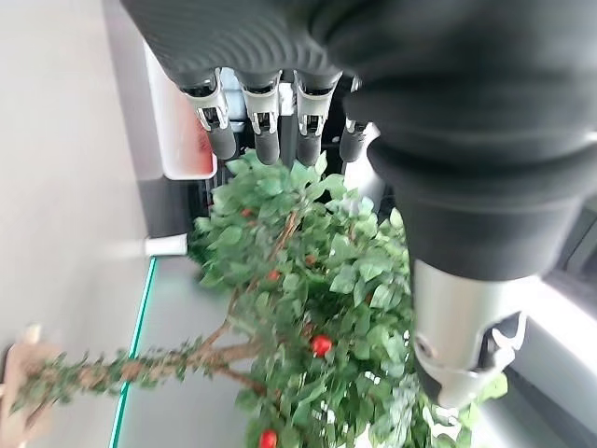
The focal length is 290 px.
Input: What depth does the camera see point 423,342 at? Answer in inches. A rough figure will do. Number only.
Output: 4
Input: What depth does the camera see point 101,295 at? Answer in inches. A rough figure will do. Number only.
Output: 31
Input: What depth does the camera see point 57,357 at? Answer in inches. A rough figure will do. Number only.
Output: 19
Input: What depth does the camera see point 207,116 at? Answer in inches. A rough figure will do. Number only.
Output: 6
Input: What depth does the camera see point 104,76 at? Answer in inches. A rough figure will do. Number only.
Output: 40
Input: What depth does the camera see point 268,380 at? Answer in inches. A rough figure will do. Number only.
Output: 21
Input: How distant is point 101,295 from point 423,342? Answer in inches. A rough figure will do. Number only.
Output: 36
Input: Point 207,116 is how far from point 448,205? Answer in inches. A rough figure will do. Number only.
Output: 5
